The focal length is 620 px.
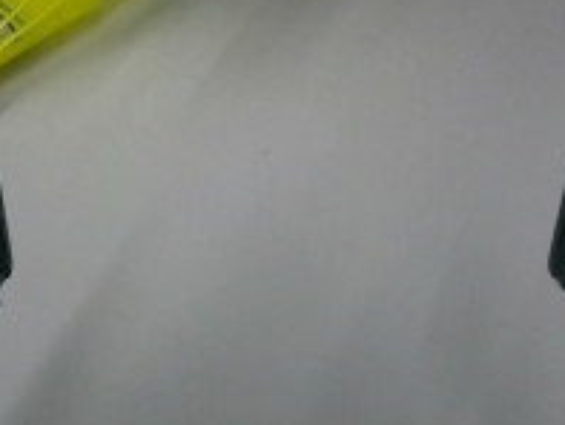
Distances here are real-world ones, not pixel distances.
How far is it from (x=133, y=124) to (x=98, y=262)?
0.186 ft

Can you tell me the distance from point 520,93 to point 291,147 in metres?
0.07

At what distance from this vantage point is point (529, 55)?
7.92 inches

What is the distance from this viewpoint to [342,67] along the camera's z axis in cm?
21.2

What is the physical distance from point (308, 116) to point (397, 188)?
0.134ft

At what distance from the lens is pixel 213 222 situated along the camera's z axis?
0.18 meters

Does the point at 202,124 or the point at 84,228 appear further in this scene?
the point at 202,124

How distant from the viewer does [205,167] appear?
0.19 metres

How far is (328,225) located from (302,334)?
3.3 centimetres

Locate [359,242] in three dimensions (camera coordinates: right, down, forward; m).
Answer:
(0.020, 0.008, 0.164)

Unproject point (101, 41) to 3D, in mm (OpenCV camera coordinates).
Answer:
(-73, -69, 245)

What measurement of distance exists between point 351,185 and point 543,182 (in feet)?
0.16

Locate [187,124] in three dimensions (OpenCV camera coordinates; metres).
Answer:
(-0.032, -0.029, 0.204)

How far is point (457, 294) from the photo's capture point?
0.15 m

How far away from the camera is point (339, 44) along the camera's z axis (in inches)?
8.64

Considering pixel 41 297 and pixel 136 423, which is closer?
pixel 136 423

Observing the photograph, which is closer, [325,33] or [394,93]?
[394,93]

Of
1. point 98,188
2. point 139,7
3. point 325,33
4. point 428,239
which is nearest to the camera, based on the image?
point 428,239

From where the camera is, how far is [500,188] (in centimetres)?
16.9

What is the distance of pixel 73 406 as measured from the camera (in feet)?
0.48

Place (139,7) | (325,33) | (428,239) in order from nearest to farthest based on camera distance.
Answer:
(428,239)
(325,33)
(139,7)

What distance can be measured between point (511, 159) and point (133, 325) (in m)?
0.11

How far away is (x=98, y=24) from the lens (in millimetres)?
253
